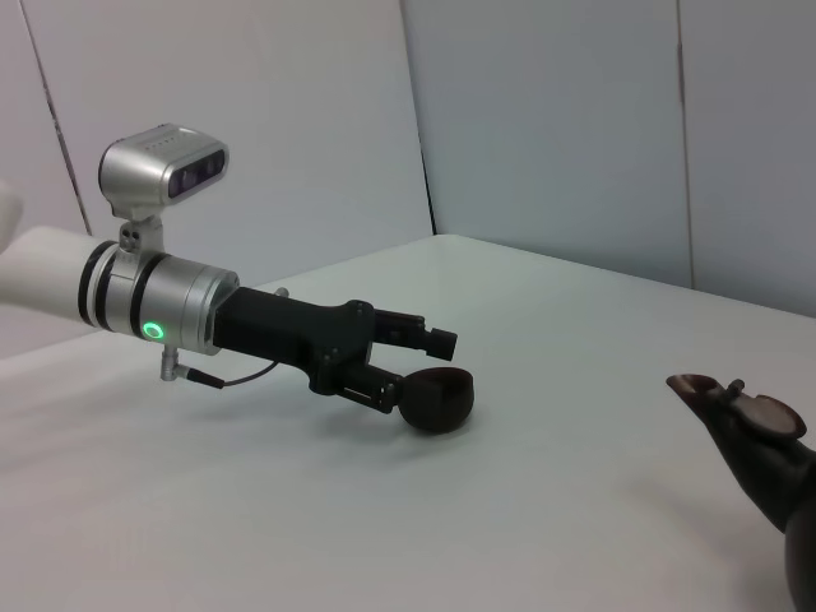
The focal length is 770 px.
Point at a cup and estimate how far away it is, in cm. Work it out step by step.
Location: (436, 399)
Endpoints: (399, 400), (473, 400)
Apparent size = 473 − 399 = 74 px
Physical size ≈ 4.8 cm
Distance = focal length × physical size ÷ apparent size = 770 × 4.8 ÷ 74 = 49.9 cm
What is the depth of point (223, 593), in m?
0.373
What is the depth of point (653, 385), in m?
0.512
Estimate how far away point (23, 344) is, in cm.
79.0
